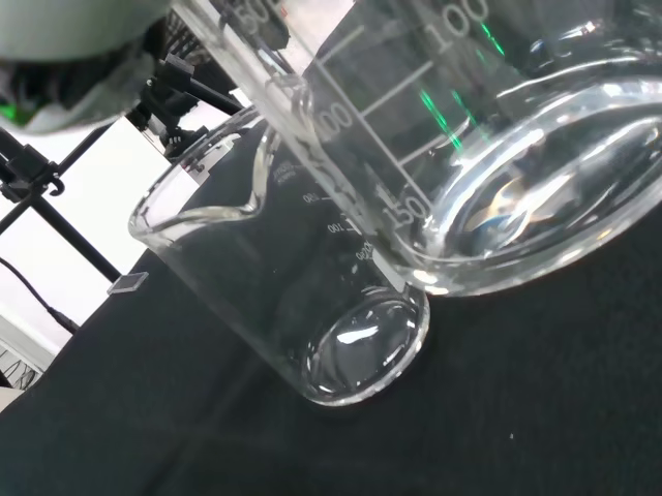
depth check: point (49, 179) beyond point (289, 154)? yes
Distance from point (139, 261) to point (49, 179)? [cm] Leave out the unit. 24.5
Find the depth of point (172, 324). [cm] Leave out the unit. 38.3
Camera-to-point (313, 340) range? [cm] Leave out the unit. 26.0
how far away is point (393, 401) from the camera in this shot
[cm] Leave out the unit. 22.0
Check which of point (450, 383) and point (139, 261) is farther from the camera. point (139, 261)
